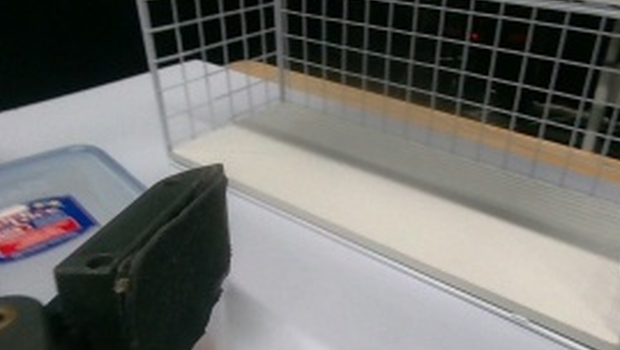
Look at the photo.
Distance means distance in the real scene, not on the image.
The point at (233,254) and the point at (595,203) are 287 mm apart.
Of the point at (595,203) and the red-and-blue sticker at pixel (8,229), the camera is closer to the red-and-blue sticker at pixel (8,229).
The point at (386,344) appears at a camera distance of 286 mm.
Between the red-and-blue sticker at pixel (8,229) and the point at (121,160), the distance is 213 mm.
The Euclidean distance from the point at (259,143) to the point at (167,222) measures 411 mm.
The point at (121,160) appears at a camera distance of 488 mm.
